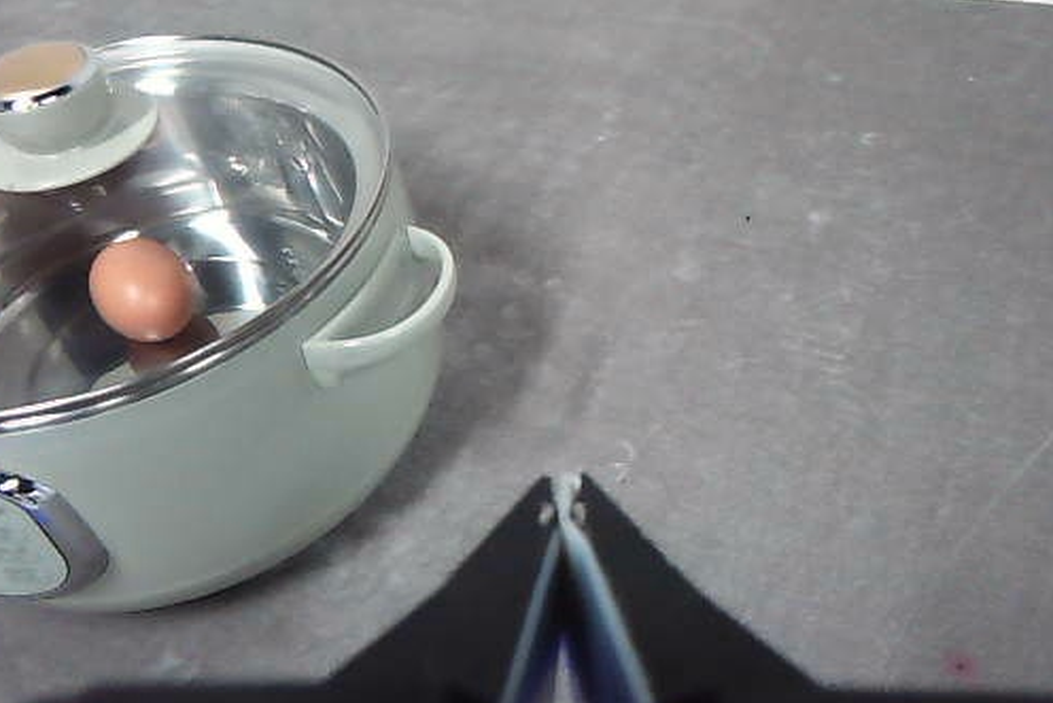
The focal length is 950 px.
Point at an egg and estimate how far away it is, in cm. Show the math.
Pixel: (141, 289)
Edges: (104, 251), (184, 330)
Span in the image = sqrt((184 - 104)^2 + (330 - 251)^2) = 112 px
Actual span: about 4.7 cm
Depth = focal length * actual span / span in the image = 950 * 4.7 / 112 = 39.9 cm
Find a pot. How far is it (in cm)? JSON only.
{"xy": [190, 449], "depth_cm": 32.9}
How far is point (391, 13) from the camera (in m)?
0.757
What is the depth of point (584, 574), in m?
0.103
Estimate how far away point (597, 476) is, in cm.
43.6
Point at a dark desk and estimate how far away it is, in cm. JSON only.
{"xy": [888, 234], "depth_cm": 53.2}
